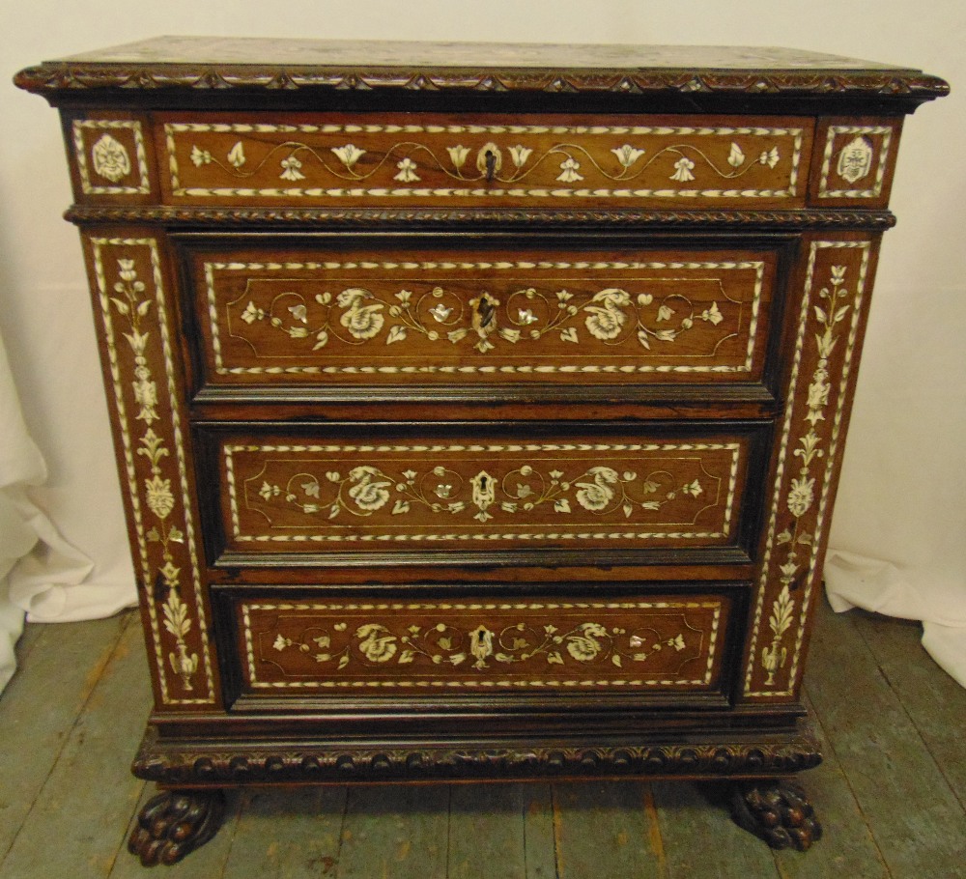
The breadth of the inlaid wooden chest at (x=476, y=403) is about 0.89 m.
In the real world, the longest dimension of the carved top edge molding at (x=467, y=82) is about 0.97 m.
